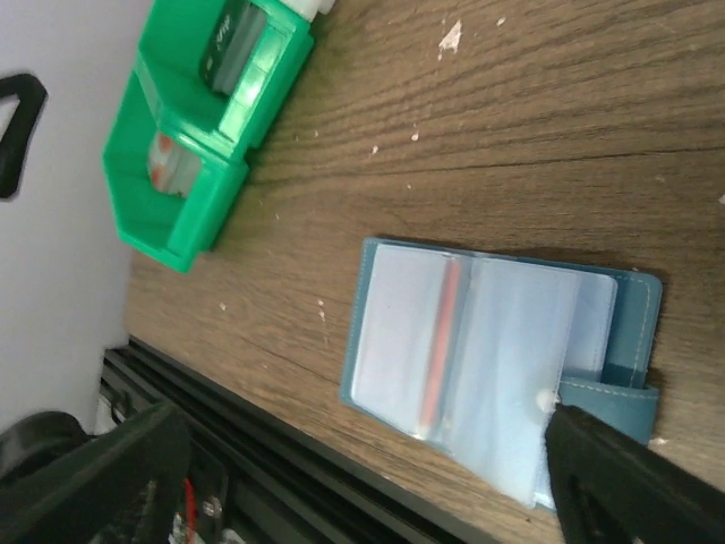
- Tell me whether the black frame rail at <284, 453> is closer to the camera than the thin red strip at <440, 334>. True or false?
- false
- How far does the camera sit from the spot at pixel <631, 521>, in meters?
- 0.072 m
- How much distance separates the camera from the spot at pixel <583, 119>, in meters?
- 0.196 m
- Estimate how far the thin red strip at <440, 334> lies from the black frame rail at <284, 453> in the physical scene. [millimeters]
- 172 mm
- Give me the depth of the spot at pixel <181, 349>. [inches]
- 18.1 in
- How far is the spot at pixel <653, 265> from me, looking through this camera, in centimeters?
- 17.1 cm
